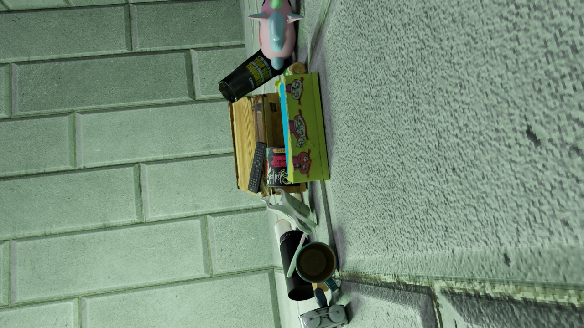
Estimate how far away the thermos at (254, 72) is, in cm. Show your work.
Opposite edges: (223, 96), (289, 57)
Actual size parallel to the image plane ~ 20.8 cm
Size in the image = sqrt((289 - 223)**2 + (96 - 57)**2) = 77 px
Focal length ~ 420 px
Distance = focal length * actual size / size in the image = 420 * 20.8 / 77 = 113.5 cm
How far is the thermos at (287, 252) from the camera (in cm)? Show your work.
Opposite edges: (289, 230), (302, 300)
Actual size parallel to the image plane ~ 19.9 cm
Size in the image = sqrt((302 - 289)**2 + (300 - 230)**2) = 71 px
Distance = focal length * actual size / size in the image = 420 * 19.9 / 71 = 117.7 cm
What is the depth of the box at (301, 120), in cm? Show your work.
Opposite edges: (297, 74), (309, 181)
Actual size parallel to the image plane ~ 22.7 cm
Size in the image = sqrt((309 - 297)**2 + (181 - 74)**2) = 108 px
Distance = focal length * actual size / size in the image = 420 * 22.7 / 108 = 88.3 cm
